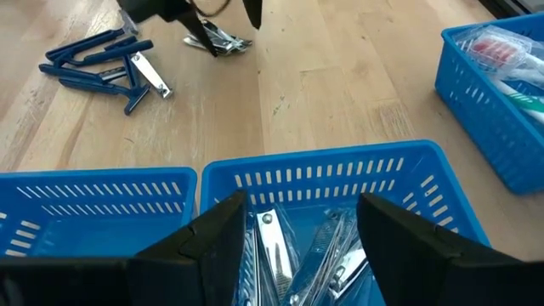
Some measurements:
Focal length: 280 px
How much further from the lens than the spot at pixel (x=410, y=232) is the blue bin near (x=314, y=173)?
12.1 cm farther.

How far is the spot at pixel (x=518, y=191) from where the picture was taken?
Estimated at 20.9 cm.

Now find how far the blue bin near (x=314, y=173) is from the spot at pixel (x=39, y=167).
Just about 25.9 cm.

